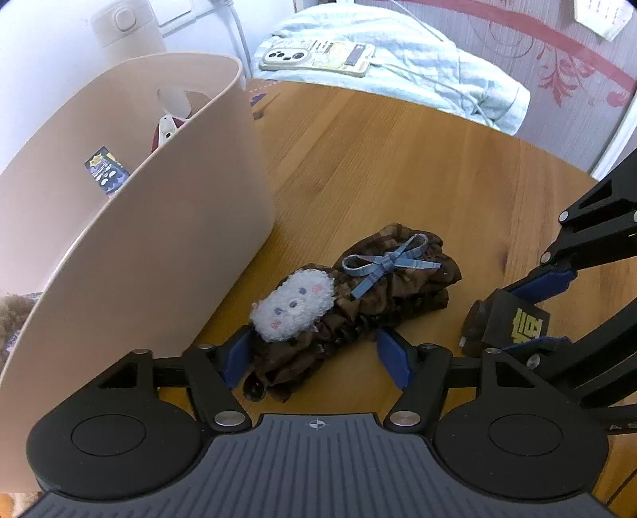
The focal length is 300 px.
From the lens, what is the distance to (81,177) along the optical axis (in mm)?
214

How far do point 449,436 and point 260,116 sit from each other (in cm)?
32.2

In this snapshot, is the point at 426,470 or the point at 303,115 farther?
the point at 303,115

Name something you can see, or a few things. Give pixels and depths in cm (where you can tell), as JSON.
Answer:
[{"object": "pale cloth", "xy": [418, 68]}, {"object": "wooden table", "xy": [398, 167], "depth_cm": 23.3}, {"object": "light blue bow", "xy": [388, 263]}, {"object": "brown ruffled scrunchie", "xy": [358, 315]}, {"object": "container", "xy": [159, 223]}, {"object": "phone", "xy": [319, 60]}]

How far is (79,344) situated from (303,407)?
0.419 feet

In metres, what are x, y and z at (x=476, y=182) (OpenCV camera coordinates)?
(0.132, -0.072, 0.221)

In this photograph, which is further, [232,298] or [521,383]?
[232,298]

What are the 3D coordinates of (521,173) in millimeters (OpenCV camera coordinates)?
(189, -89, 223)

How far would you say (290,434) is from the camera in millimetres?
57

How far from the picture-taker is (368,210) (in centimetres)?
21.5

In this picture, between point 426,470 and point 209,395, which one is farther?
point 209,395

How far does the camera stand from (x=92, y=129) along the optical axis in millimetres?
198

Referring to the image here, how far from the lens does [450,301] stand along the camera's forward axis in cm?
18.1

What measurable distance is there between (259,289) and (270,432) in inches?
5.68

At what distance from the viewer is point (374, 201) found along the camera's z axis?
219 millimetres

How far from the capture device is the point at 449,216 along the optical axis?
0.208 m

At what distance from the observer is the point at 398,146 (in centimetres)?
24.5
